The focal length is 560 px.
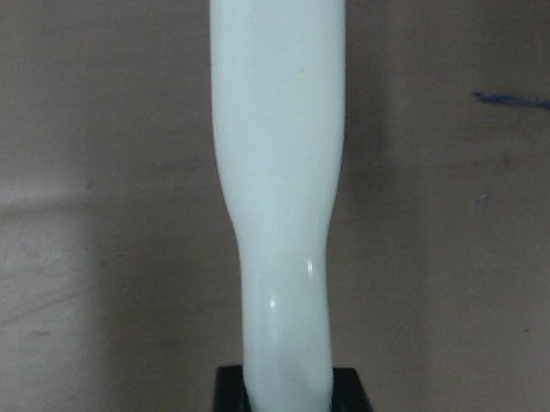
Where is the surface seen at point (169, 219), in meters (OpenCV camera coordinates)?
(-0.059, 0.007, 0.312)

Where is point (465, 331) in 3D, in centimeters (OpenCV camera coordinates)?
(11.3, 7.4, 33.8)

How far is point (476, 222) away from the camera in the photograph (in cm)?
33.4

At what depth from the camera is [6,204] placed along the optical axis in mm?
300

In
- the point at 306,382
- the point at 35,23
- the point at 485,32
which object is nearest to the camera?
the point at 306,382

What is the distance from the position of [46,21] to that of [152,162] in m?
0.094

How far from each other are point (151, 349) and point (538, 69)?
27.6 centimetres

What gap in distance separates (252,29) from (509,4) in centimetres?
23.5

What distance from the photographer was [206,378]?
320 millimetres

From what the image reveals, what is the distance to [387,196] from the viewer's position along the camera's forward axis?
32.7cm

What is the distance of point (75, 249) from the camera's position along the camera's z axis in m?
0.307

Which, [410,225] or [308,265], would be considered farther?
[410,225]

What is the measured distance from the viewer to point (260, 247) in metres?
0.152

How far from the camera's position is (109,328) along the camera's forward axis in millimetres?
312

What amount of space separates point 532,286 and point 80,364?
26.7cm

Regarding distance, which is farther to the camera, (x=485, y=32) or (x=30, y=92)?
(x=485, y=32)

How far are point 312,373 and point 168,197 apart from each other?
0.187 metres

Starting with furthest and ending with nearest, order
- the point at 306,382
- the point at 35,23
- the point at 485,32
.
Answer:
the point at 485,32 → the point at 35,23 → the point at 306,382

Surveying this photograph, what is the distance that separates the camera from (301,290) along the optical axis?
0.488ft

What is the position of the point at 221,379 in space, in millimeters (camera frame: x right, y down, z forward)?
(-14, 46, 149)

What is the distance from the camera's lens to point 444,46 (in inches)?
12.79

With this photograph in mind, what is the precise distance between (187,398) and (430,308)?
15.0cm

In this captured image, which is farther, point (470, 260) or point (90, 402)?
point (470, 260)
